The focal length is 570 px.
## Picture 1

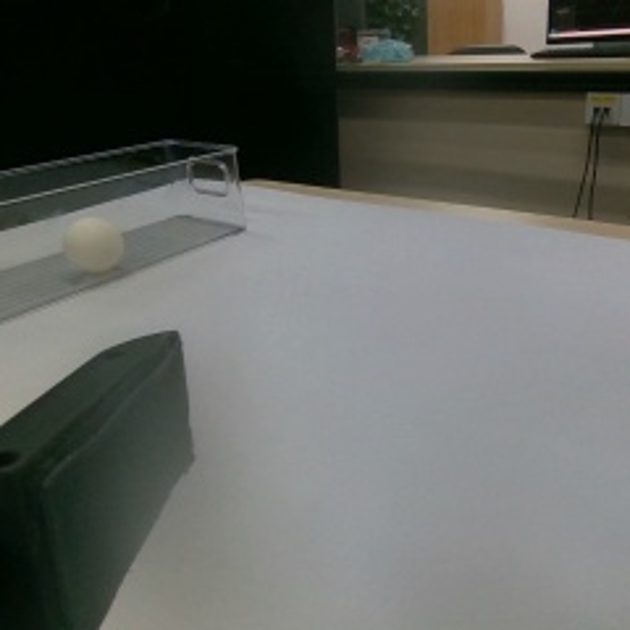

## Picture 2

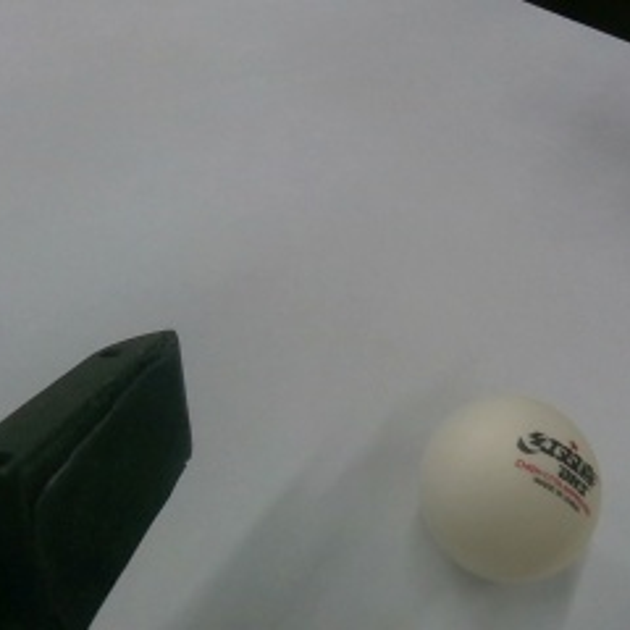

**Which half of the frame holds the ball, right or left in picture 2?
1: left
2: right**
2

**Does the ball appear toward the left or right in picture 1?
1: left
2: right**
1

